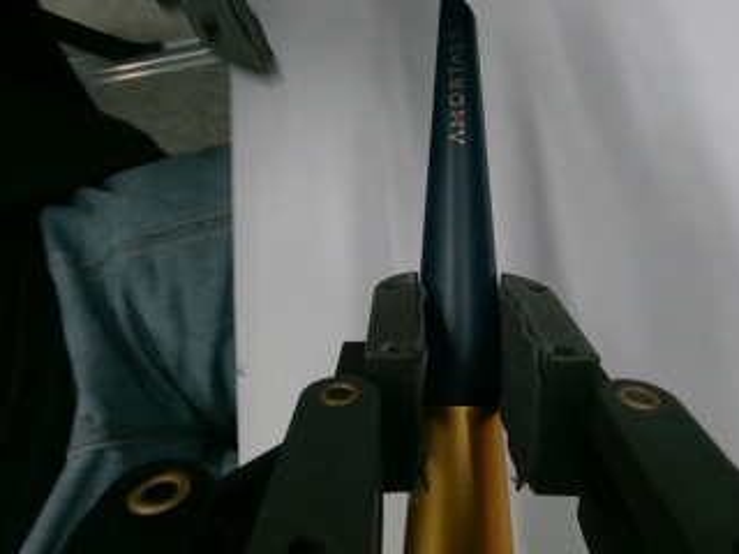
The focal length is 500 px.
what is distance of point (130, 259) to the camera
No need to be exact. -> 304 mm
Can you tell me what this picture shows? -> A dark gripper holds a tapered tube-like object in navy and gold above a white surface, with some blue denim visible at the left.
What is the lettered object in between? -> The gripper's two jaws
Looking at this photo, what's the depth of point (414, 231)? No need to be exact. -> 194 mm
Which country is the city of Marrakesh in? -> Marrakesh is in Morocco.
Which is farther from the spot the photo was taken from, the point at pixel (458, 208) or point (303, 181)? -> point (303, 181)
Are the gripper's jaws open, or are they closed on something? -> Closed on an object
